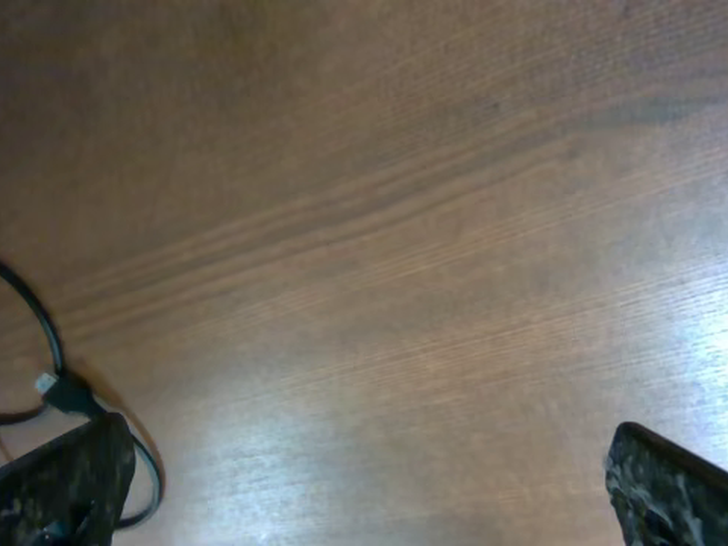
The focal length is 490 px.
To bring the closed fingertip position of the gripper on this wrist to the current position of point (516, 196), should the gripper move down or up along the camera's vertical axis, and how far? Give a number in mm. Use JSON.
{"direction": "up", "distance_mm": 71}

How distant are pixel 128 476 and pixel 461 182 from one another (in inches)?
7.40

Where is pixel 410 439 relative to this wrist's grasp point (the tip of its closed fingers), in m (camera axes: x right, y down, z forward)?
(0.026, 0.064, 0.196)

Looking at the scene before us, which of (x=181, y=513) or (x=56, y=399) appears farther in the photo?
(x=181, y=513)

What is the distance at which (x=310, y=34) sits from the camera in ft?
0.756

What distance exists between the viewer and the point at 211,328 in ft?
0.980

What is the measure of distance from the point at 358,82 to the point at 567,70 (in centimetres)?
9.3

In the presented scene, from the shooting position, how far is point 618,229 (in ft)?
0.740

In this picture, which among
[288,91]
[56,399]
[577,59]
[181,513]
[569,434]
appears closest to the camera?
[577,59]

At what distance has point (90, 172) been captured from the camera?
28.4cm

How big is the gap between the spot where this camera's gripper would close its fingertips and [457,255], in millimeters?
166

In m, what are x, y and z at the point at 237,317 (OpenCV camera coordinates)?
(-0.074, 0.026, 0.292)

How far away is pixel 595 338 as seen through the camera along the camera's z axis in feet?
0.803

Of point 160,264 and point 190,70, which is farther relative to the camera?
point 160,264

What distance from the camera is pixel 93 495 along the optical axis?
0.081 meters

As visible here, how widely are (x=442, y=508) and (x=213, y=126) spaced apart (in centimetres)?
25.9

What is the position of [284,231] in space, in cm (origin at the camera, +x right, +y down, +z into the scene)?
(-4.3, -2.2, 26.7)

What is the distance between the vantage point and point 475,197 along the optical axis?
9.31 inches

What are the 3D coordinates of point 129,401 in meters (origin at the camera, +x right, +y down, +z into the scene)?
(-0.159, 0.087, 0.335)

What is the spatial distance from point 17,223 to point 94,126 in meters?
0.091

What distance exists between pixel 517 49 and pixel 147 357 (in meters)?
0.277

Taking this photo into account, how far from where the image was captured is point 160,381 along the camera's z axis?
1.058ft

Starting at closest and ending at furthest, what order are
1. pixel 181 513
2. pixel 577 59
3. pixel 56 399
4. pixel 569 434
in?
pixel 577 59, pixel 569 434, pixel 56 399, pixel 181 513

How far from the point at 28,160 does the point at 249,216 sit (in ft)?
0.468

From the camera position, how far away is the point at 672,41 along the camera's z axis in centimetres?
19.7

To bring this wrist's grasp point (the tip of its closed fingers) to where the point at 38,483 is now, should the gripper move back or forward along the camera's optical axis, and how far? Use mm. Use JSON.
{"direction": "back", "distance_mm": 26}

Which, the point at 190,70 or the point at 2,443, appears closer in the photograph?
the point at 190,70
